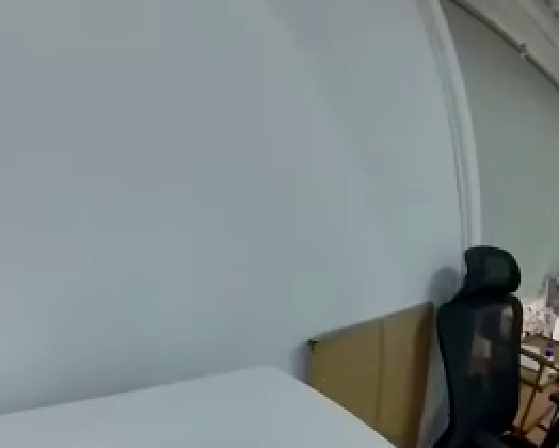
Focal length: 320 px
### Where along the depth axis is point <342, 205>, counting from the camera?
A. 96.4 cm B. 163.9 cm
A.

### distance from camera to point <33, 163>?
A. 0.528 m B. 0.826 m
A.

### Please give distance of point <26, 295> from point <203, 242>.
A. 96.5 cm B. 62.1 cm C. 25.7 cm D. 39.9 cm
D.

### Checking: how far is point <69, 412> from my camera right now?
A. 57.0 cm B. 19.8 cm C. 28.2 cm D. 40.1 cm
D.

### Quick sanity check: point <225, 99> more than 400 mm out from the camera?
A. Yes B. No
A.

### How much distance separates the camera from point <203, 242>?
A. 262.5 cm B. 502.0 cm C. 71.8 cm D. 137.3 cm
C.

